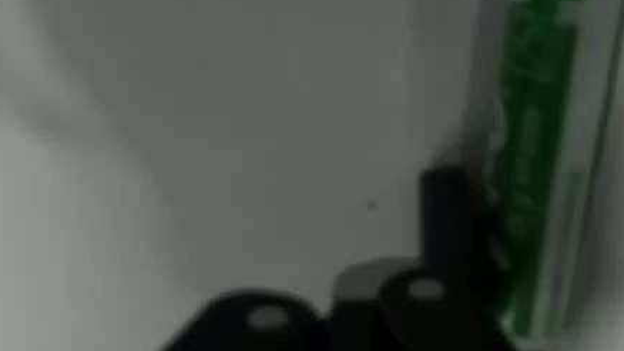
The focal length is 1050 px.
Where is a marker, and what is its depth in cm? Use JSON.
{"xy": [559, 73], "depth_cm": 13.7}
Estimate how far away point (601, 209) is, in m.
0.158
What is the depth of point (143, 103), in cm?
15.3
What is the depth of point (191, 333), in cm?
11.5
